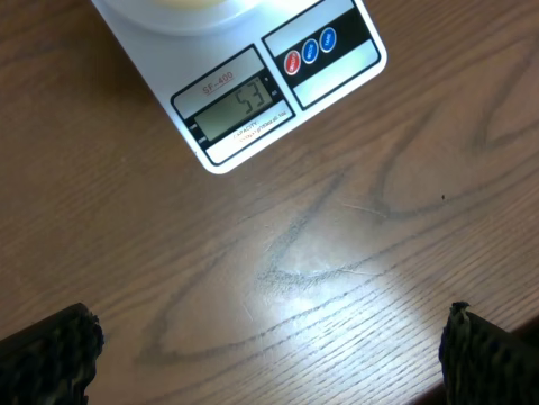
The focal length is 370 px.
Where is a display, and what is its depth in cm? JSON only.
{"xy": [245, 101], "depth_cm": 24.8}
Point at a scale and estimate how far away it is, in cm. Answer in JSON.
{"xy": [247, 63], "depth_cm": 24.2}
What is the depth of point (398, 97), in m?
0.274
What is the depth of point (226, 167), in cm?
25.5
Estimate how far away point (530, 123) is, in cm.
28.4
